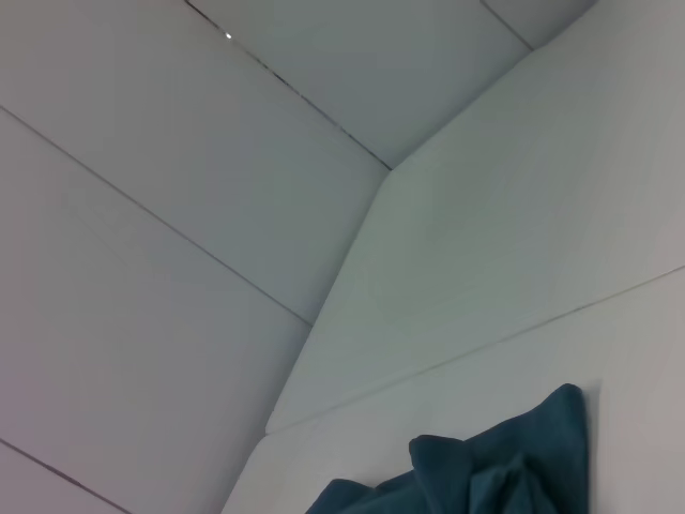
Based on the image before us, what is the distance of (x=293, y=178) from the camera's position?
1185mm

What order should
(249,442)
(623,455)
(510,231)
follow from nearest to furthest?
(623,455) → (510,231) → (249,442)

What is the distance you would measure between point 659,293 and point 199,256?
2.537 ft

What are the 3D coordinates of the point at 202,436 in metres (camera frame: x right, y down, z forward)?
(-0.222, 0.269, 0.998)

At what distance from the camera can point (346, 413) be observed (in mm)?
753

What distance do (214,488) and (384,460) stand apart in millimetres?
473

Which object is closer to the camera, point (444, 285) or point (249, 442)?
point (444, 285)

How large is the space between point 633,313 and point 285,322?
0.74m

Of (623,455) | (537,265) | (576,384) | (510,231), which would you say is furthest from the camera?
(510,231)

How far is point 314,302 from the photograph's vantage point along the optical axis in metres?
1.16

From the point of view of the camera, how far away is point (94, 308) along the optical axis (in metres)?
0.96

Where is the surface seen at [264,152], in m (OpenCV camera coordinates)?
(-0.149, -0.193, 1.164)

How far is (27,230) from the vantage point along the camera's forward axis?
0.94 m

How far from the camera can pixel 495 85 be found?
1087 mm

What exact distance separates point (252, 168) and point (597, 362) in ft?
2.67

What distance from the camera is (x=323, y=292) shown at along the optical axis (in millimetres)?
1170

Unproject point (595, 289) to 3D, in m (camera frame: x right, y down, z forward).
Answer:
(0.189, 0.022, 0.498)

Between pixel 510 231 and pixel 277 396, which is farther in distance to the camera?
pixel 277 396

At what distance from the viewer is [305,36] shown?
111.8cm

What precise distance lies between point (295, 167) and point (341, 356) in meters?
0.43

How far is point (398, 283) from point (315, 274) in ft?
1.05

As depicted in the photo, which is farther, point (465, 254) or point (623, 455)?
point (465, 254)

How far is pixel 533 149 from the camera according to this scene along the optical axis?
77.2 cm
